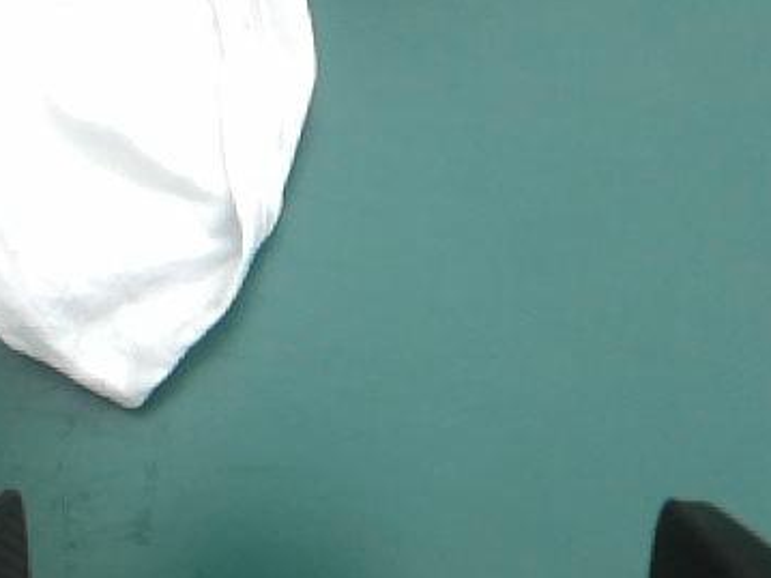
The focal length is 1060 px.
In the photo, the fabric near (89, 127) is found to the left of the gripper.
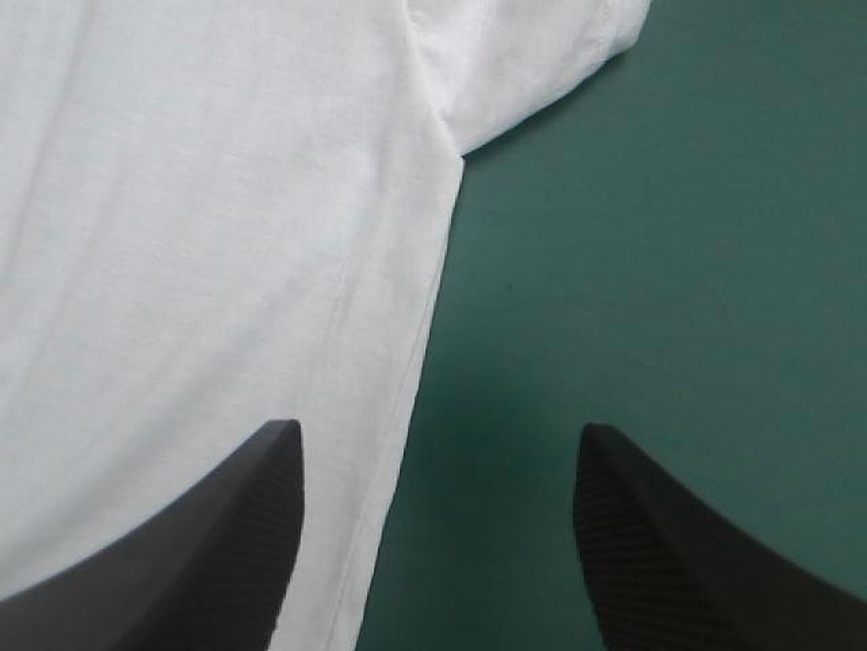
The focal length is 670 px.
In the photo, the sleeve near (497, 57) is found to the right of the gripper.
